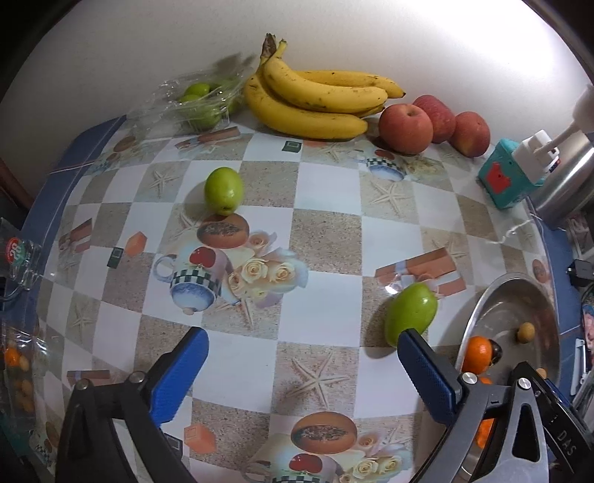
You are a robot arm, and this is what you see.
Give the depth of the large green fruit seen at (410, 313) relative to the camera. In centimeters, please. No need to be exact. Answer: about 15 centimetres
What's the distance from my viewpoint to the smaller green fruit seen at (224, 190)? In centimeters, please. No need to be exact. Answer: about 19 centimetres
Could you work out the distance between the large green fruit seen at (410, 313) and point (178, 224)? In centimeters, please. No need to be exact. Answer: about 23 centimetres
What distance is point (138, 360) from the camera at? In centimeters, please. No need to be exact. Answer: about 16 centimetres
